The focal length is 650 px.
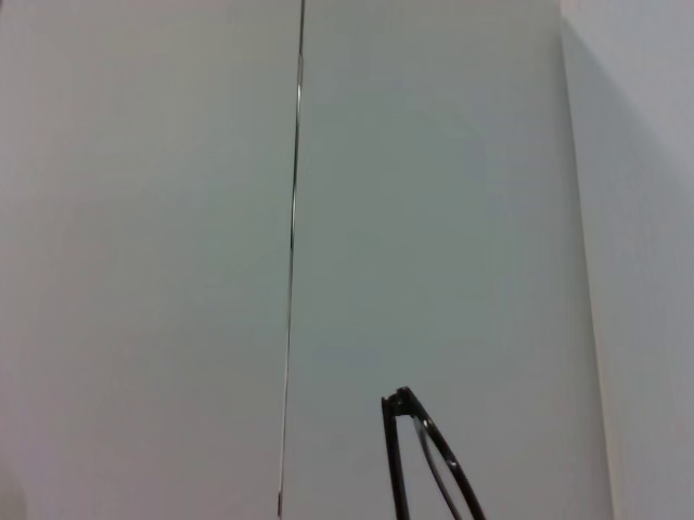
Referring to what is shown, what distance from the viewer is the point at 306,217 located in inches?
30.16

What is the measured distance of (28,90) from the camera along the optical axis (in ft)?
2.480

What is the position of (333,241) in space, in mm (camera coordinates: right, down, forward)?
(-25, -24, 768)

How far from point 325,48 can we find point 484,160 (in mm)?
239

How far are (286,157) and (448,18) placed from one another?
284 millimetres

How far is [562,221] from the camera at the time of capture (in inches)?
31.58

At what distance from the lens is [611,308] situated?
743 mm

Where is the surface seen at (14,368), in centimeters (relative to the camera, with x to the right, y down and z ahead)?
(-36.0, 11.4, 70.3)

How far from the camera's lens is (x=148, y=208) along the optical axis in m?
0.748

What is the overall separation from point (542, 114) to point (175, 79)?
1.482ft

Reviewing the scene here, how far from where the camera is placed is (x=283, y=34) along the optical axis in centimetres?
81.1

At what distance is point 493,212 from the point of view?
2.588 ft

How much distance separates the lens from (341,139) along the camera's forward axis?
78.8 centimetres

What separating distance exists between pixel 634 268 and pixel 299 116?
414 millimetres

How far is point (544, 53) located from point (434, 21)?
14.9 centimetres

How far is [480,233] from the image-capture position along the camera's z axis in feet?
2.565

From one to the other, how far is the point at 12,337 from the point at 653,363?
66.8 cm

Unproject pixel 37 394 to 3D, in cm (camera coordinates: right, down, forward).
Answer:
(-33.5, 14.1, 70.1)
